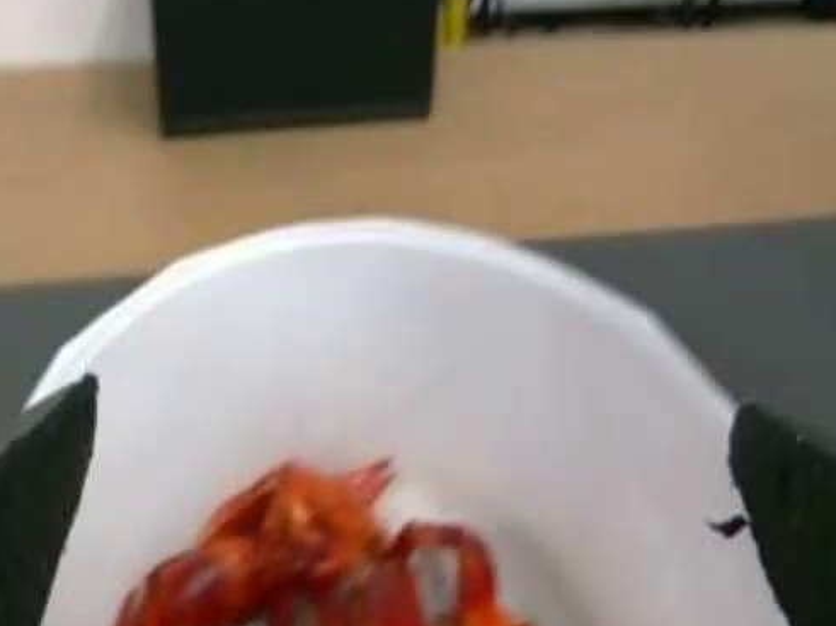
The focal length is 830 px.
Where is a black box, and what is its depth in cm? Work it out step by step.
Location: (281, 29)
Edge pixels: (153, 16), (437, 1)
Size in the image = sqrt((437 - 153)^2 + (16 - 1)^2) = 284 px
Actual size ≈ 19.7 cm
Depth = focal length * actual size / size in the image = 830 * 19.7 / 284 = 57.6 cm
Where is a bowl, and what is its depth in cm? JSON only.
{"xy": [543, 415], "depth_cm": 31.5}
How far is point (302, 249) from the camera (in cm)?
33.3
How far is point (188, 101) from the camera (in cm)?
58.7
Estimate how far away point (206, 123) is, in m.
0.599
